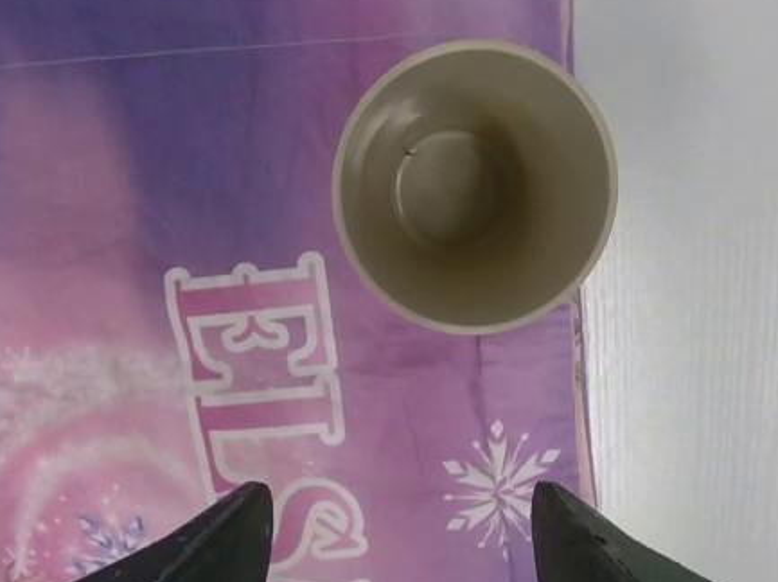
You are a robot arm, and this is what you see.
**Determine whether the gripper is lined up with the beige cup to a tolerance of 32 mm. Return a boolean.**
False

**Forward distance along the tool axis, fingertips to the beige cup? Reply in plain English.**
Ignoring sideways offset, the beige cup is ahead of the fingertips along the approach axis by 213 mm.

